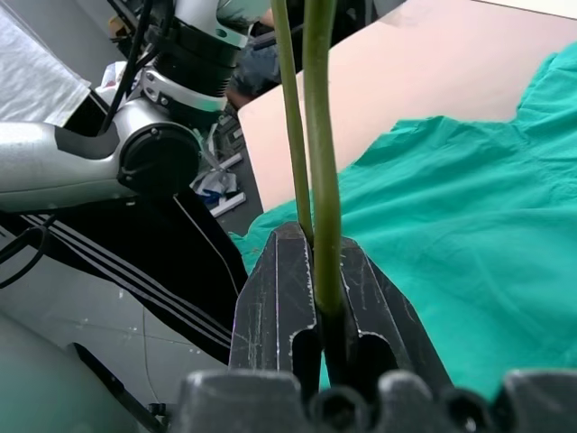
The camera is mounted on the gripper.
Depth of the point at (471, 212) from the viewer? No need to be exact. 28 cm or so.
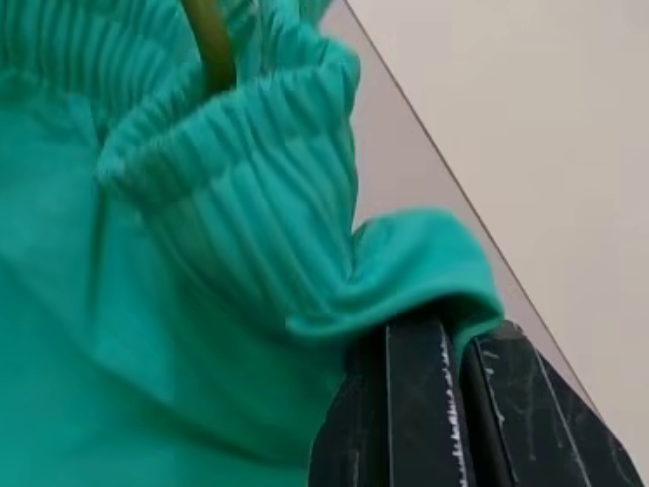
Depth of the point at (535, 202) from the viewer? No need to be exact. 35 cm or so.
